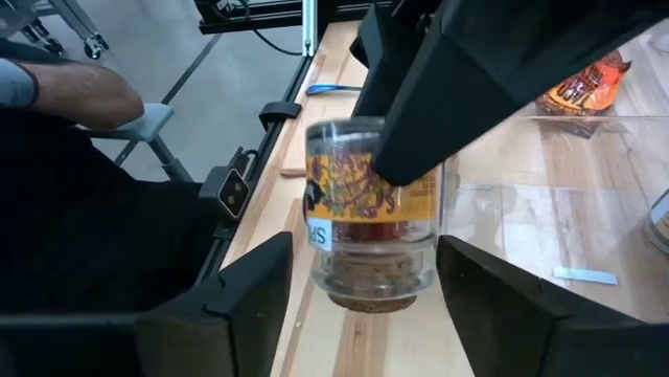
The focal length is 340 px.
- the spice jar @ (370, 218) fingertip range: 2.3 centimetres
